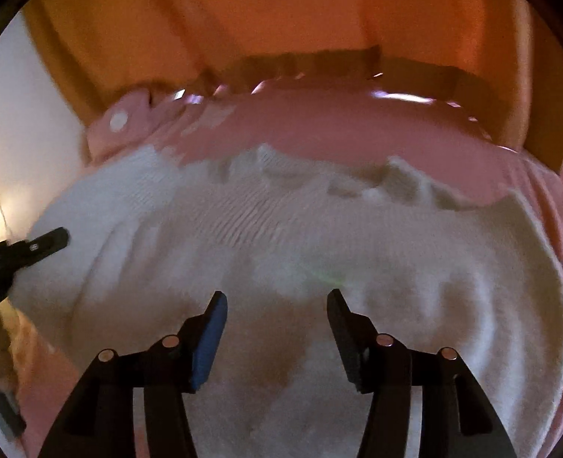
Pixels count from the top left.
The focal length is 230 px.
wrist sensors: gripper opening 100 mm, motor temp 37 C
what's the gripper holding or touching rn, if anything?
Nothing is clearly gripped; the fingers are open over pale grey fabric and may be touching it.
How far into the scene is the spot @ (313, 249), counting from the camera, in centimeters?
17.5 cm.
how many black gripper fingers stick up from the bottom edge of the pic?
two fingers
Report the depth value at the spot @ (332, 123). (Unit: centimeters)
28.7 cm.
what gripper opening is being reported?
The reported gripper opening is 100 mm.
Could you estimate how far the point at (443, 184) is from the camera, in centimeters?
18.4 cm.
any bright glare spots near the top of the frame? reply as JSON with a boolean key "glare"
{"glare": true}
